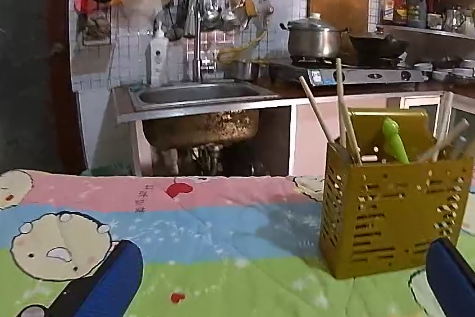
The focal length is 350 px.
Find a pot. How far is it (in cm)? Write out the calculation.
Pixel: (316, 39)
Edges: (287, 40), (341, 37)
Size in the image = sqrt((341 - 287)**2 + (40 - 37)**2) = 54 px
Real size ~ 24.0 cm
Depth = focal length * real size / size in the image = 350 * 24.0 / 54 = 155.6 cm
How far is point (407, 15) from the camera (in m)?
2.004
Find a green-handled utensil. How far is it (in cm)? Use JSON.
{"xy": [396, 140], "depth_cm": 37.2}
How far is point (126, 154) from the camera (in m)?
1.583
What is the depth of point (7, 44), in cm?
116.2
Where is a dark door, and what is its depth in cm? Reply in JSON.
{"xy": [13, 25], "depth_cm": 114.9}
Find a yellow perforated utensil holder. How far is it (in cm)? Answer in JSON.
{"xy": [394, 218], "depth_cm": 33.6}
